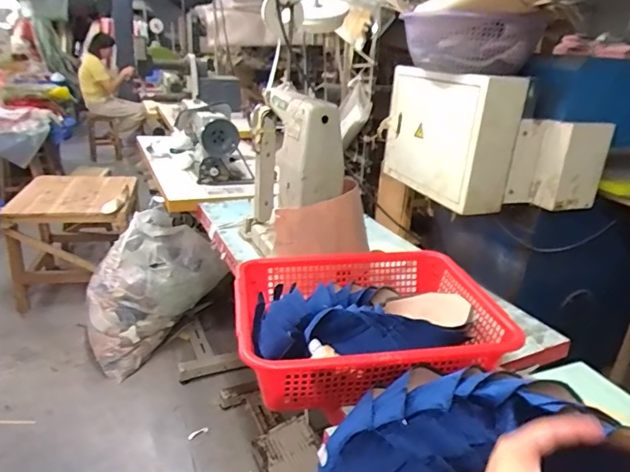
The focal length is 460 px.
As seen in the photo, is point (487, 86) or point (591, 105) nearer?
point (487, 86)

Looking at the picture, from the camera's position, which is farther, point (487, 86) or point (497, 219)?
point (497, 219)

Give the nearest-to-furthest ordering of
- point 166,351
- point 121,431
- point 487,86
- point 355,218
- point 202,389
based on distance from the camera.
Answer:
point 355,218
point 487,86
point 121,431
point 202,389
point 166,351

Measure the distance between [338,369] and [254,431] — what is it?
1011 millimetres

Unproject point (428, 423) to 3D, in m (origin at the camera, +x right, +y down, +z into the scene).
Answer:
(0.136, 0.224, 0.550)

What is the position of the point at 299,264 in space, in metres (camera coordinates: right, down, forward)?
(-0.031, 0.054, 0.893)

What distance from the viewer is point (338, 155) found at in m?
0.911

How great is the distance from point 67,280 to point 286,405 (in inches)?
67.91

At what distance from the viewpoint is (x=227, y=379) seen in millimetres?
1725

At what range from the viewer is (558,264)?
1.470 meters

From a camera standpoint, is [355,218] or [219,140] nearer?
[355,218]

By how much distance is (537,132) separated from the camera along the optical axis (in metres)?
1.259

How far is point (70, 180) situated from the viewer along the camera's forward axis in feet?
7.237

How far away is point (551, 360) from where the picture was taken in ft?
2.663

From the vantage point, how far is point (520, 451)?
0.391m

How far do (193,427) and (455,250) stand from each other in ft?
3.595

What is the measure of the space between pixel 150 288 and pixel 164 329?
199 mm

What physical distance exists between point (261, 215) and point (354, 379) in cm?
65.4

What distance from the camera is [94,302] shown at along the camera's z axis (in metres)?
1.688

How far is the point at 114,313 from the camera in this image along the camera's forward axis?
5.573ft

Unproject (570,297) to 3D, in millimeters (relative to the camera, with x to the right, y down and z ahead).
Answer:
(843, 202, 1517)

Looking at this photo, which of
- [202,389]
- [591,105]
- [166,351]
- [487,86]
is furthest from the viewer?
[166,351]

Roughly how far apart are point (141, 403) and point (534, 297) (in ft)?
4.513
